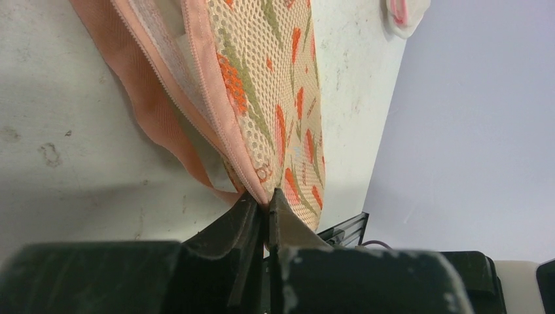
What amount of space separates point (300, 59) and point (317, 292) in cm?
17.2

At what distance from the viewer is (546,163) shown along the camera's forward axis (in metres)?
0.573

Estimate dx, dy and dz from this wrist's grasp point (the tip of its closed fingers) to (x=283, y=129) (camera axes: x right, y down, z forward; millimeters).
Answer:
(9, -34, 4)

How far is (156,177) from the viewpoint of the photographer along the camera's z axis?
0.576 feet

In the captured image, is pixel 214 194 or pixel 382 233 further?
pixel 382 233

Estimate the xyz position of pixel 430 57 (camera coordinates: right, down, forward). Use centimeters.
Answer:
(38.1, -25.4, 69.3)

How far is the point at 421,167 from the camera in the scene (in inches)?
27.25

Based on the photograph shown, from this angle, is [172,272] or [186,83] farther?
[186,83]

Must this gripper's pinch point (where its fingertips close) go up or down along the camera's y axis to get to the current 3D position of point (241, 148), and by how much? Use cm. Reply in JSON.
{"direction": "up", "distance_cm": 2.1}

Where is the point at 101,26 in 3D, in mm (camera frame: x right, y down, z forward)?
(-79, -61, 126)

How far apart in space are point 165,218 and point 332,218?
0.376 m

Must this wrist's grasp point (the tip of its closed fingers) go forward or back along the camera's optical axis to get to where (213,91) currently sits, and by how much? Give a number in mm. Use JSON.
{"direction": "back", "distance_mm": 52}

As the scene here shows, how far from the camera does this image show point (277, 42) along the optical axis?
142mm

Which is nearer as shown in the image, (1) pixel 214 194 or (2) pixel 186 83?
(2) pixel 186 83

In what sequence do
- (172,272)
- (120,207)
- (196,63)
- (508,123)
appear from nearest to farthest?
1. (172,272)
2. (196,63)
3. (120,207)
4. (508,123)

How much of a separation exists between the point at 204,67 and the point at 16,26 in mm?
77

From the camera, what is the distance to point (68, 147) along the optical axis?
0.427ft

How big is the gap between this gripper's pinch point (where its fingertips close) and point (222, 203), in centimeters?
9.7

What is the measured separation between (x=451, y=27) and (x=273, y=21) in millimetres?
728

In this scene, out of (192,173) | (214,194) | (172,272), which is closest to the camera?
(172,272)

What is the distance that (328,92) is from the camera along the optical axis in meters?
0.364

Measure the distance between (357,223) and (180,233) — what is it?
0.563 m

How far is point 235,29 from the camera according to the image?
0.355ft

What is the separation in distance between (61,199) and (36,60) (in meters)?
0.062

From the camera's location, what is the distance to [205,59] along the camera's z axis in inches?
3.75

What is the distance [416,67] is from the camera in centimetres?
70.8

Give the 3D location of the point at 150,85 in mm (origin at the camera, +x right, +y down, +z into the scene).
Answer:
(-67, -40, 150)
